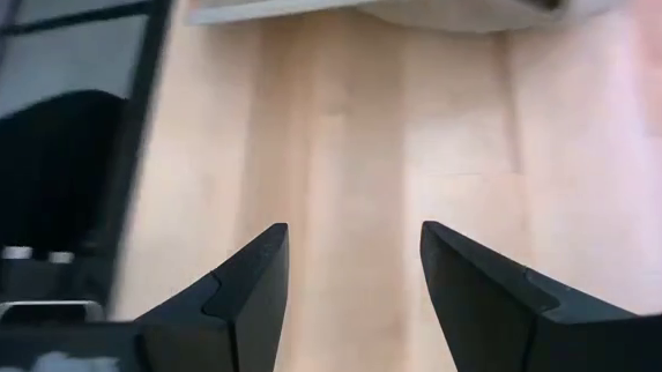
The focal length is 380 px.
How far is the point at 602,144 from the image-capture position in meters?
0.145

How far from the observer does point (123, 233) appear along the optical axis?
192 mm

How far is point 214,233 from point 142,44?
136 mm

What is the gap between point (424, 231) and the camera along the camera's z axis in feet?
0.341

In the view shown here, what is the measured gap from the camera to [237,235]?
175 millimetres

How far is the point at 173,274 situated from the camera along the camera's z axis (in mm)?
178

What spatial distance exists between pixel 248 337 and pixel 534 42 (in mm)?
168

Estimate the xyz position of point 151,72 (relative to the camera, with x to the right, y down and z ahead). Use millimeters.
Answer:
(-106, -68, 220)

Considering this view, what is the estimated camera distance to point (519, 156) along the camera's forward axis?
152mm

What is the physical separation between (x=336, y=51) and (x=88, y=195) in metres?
0.156

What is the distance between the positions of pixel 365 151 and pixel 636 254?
107mm

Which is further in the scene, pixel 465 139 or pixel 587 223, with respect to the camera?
pixel 465 139

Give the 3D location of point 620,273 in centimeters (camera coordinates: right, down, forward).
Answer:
(10.2, 3.1, 13.2)

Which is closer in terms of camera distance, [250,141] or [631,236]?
[631,236]

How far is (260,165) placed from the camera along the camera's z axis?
18.3cm

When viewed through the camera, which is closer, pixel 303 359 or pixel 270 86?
pixel 303 359

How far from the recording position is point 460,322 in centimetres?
8.3

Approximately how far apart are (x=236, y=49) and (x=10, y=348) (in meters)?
0.197

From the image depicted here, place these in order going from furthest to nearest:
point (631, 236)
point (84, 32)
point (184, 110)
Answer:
point (84, 32) → point (184, 110) → point (631, 236)

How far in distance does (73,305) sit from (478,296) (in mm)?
168

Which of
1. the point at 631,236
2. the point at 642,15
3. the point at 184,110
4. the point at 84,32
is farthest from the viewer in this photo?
the point at 84,32

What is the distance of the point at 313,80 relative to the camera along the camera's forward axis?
0.188 metres

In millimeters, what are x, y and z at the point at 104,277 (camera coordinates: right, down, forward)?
(-110, 45, 181)
